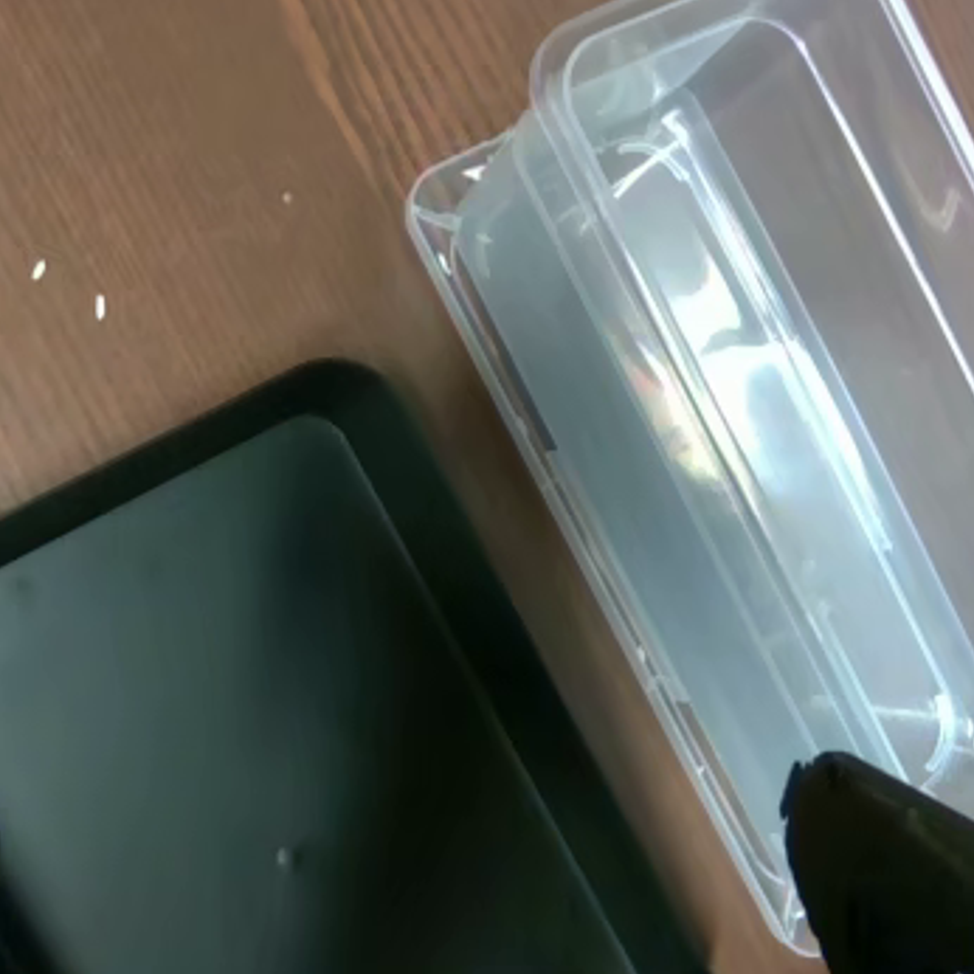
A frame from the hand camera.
Question: Where is the matte black tray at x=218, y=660 left-right relative to the gripper fingers, and how far?
Answer: Left: 5.3cm.

Question: Estimate the distance between the camera and the matte black tray.
Answer: 29.3cm.

